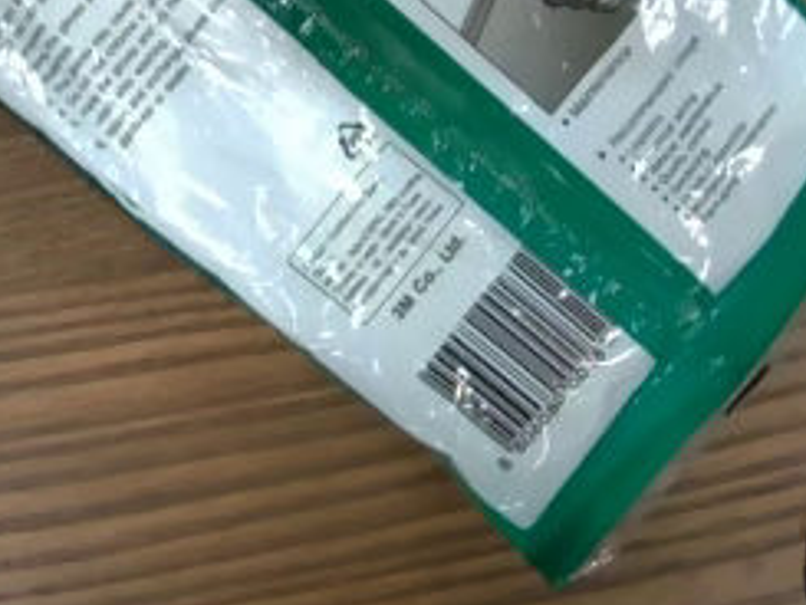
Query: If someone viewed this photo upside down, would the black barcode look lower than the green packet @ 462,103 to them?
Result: No.
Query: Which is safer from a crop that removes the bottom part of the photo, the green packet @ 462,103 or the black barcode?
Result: The green packet.
